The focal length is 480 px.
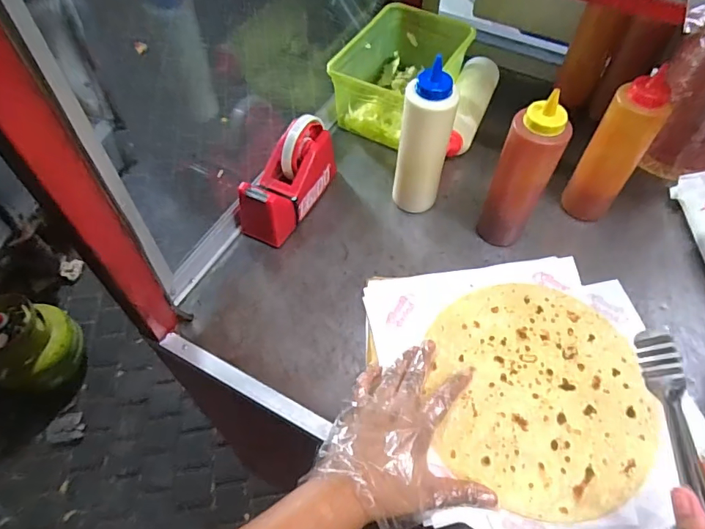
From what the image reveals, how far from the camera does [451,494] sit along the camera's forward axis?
43.1 centimetres

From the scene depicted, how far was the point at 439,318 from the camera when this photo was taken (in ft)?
1.82

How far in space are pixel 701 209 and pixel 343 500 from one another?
1.889ft

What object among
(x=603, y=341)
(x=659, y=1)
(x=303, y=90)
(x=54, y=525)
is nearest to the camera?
(x=659, y=1)

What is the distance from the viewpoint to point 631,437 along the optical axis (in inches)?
18.87

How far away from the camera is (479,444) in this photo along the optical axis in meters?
0.47

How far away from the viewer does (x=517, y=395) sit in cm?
50.1

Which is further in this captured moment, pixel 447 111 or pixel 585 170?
pixel 585 170

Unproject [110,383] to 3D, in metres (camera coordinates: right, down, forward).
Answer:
(-0.815, 0.401, 1.606)

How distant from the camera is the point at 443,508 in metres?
0.43

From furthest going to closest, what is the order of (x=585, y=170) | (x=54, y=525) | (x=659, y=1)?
(x=54, y=525), (x=585, y=170), (x=659, y=1)

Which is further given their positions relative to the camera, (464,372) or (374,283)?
(374,283)

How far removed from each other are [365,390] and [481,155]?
1.335 ft

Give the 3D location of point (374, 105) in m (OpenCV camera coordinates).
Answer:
(0.034, -0.242, 0.728)

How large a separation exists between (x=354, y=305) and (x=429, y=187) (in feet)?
0.61

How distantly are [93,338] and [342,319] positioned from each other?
1.41 meters

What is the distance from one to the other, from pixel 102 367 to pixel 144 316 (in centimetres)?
131.9

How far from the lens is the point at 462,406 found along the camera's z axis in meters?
0.49

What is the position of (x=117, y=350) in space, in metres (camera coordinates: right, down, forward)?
(-0.810, 0.297, 1.646)

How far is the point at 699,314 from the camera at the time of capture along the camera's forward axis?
576mm

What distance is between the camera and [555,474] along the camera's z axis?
1.507 feet

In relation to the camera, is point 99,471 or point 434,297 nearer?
point 434,297

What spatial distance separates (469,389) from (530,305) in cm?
13.3
